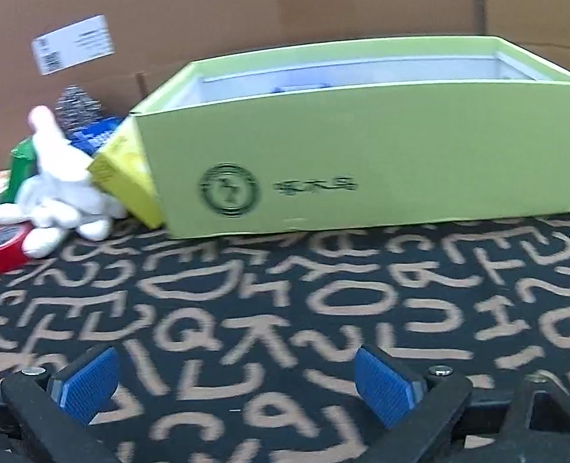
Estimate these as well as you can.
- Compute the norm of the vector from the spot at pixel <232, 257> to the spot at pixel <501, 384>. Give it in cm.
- about 16.3 cm
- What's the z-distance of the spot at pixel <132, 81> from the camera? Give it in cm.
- about 38.4 cm
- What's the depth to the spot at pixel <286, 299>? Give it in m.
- about 0.220 m
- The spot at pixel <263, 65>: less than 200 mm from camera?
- no
